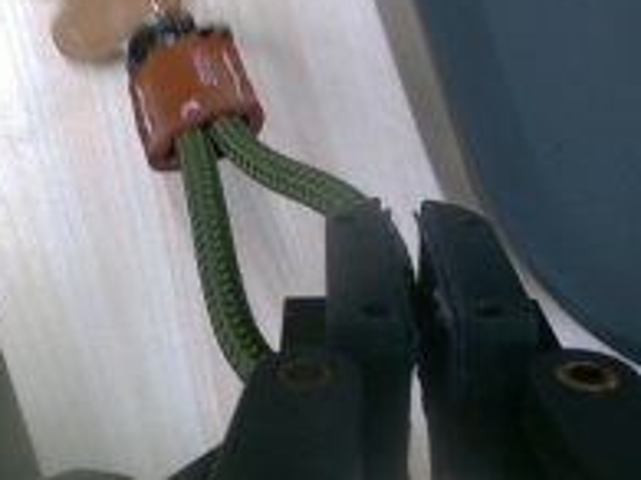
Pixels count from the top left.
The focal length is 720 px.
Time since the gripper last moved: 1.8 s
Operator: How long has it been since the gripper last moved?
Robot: 1.8 s
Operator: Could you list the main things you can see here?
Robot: Green cord, brown clasp, black gripper, pale wooden surface, dark blue object
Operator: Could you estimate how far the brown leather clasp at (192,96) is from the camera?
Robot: 158 mm.
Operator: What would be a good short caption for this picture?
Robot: Gripper reaching over a looped cord
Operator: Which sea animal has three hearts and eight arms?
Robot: An octopus
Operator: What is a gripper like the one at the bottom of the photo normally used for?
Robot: It is used to grasp, hold and move objects.
